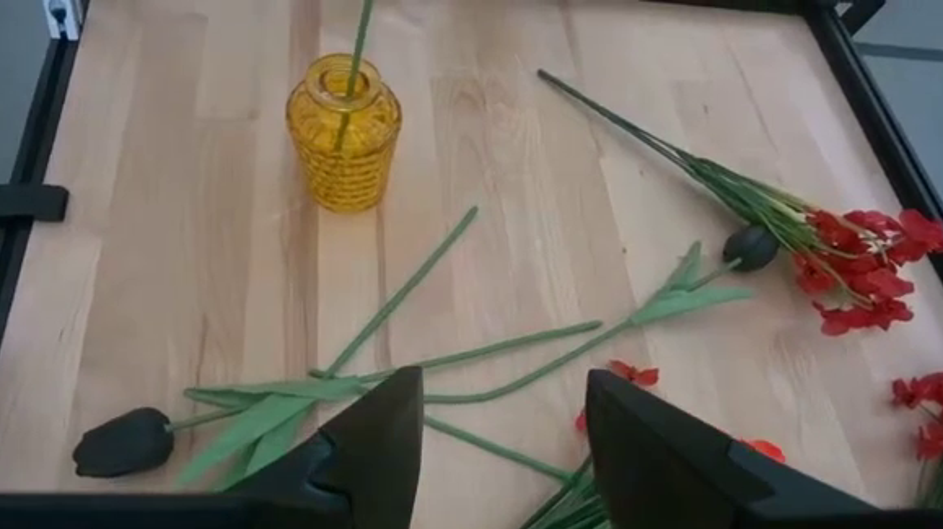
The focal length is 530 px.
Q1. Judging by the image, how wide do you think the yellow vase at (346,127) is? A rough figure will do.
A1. ~7 cm

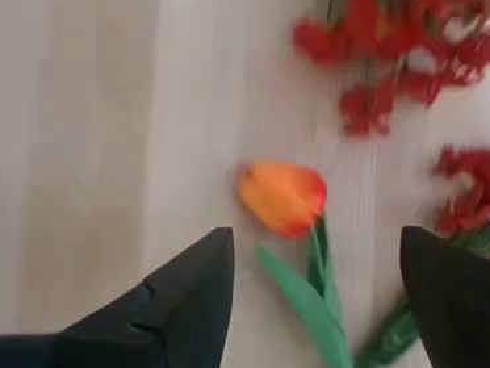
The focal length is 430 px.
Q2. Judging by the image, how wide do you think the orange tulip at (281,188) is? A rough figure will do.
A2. ~4 cm

